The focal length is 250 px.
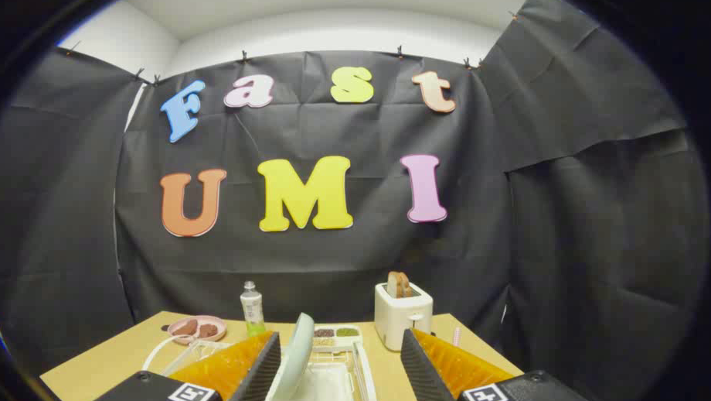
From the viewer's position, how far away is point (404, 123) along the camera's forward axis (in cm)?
103.2

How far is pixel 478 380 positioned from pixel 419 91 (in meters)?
1.257

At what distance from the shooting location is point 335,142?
38.51 inches

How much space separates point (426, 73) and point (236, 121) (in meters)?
0.952

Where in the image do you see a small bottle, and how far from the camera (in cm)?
[252, 307], 58.3 cm

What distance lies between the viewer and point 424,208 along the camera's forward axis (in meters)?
0.969

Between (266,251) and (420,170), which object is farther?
(420,170)

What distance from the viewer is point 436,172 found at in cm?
100.2

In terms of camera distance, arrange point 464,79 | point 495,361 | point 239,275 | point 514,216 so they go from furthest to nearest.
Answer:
point 464,79
point 514,216
point 239,275
point 495,361

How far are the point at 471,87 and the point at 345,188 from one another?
0.944m

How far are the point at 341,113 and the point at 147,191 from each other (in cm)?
92.5

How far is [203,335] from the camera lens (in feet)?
1.757

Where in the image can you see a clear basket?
(192, 355)

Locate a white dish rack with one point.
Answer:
(363, 387)

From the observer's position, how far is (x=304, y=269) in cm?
87.1

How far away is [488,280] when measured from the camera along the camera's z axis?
93.2 cm

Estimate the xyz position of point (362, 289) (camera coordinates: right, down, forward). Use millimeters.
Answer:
(27, 380, 884)

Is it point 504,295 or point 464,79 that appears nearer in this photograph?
point 504,295

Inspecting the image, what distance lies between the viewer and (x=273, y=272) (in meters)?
0.852

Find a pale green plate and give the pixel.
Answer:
(297, 358)

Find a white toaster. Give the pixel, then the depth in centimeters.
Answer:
(403, 314), 54.4 centimeters

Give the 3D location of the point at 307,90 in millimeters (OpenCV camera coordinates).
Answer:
(-201, -573, 995)
